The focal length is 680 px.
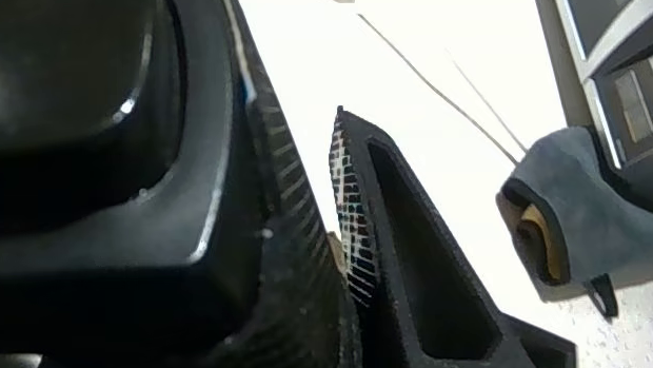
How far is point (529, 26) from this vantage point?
0.70 metres

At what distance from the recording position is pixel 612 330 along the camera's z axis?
54.4 cm

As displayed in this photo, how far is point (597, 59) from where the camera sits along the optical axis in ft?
2.05

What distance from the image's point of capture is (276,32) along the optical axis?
1.580 ft

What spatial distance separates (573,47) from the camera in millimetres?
660

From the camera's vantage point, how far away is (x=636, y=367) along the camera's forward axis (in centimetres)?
54.1

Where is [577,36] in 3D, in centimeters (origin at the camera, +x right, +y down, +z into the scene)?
(22.2, -13.4, 65.8)

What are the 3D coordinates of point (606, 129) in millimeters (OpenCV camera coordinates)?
(226, -46, 608)

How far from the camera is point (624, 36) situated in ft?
1.97

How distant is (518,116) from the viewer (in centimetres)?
61.1

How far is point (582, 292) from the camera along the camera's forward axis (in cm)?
54.5

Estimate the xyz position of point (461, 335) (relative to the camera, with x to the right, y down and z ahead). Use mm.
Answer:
(16, 18, 86)
